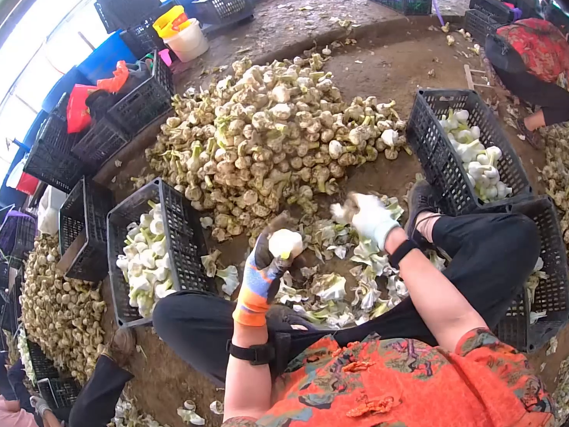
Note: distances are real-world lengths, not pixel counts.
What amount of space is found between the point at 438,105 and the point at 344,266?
26.80 inches

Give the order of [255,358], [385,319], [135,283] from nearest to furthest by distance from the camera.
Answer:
1. [255,358]
2. [385,319]
3. [135,283]

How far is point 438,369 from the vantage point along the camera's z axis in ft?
0.588

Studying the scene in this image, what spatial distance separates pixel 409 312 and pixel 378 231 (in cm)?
19.0

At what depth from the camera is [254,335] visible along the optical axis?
0.346 m

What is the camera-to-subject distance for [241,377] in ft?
1.037

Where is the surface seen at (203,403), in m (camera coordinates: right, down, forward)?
(-0.289, 0.675, 0.617)

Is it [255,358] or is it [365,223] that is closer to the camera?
[255,358]

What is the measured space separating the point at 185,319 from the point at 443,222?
2.044ft

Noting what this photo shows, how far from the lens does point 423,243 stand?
0.584 meters

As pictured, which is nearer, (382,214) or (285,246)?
(285,246)

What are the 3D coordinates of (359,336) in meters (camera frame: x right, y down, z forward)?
(0.141, 0.224, 0.384)

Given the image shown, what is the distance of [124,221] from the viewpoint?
2.476 feet

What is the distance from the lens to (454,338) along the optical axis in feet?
0.809

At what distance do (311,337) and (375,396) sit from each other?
0.237 meters

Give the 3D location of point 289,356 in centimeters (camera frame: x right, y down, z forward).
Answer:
(1.0, 25.9, 38.0)

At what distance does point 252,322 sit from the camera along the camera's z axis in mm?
348

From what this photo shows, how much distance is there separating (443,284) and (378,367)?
17.6cm

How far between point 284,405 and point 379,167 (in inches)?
31.60

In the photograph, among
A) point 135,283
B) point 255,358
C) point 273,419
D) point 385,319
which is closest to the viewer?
point 273,419

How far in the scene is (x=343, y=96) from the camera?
91.7 centimetres

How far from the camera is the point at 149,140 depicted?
1026 millimetres

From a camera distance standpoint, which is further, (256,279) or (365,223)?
(365,223)
